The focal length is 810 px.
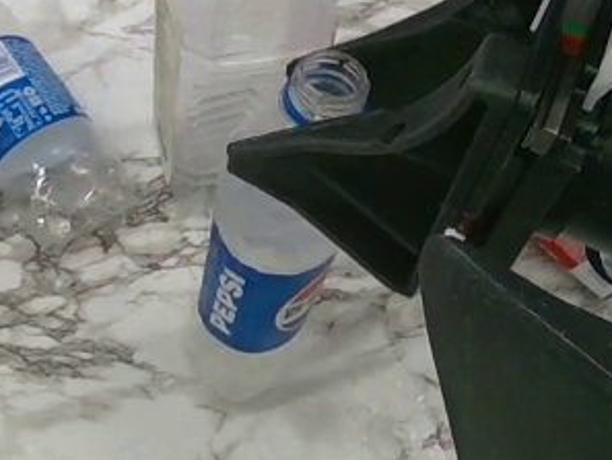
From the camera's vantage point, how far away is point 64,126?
0.478m

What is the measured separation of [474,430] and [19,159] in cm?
40.5

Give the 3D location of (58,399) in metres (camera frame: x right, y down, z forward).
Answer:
(-0.138, 0.094, 0.447)

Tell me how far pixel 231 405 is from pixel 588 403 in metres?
0.391

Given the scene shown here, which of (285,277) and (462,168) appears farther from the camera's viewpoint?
(285,277)

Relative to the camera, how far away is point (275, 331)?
0.392 m

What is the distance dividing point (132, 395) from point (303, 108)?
0.790 ft

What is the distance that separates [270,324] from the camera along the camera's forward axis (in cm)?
38.5

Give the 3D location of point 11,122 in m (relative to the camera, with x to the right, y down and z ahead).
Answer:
(-0.176, -0.064, 0.466)

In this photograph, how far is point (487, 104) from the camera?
0.679 feet

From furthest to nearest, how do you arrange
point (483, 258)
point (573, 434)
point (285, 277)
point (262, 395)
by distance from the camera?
point (262, 395)
point (285, 277)
point (483, 258)
point (573, 434)

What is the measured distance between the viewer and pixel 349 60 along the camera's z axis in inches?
11.51

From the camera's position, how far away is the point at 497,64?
210mm

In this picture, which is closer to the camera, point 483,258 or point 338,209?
point 483,258

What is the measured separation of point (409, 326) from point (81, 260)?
0.667 feet

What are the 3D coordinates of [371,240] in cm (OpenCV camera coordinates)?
(2.1, 0.3, 27.5)

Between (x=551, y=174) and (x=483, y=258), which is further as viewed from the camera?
(x=551, y=174)

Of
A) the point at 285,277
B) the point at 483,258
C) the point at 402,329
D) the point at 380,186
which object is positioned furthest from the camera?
the point at 402,329

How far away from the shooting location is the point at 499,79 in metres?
0.207

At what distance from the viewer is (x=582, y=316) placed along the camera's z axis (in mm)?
108

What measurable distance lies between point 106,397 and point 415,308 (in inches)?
7.62

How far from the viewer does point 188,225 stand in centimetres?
51.1

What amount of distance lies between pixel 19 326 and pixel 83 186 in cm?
10.0
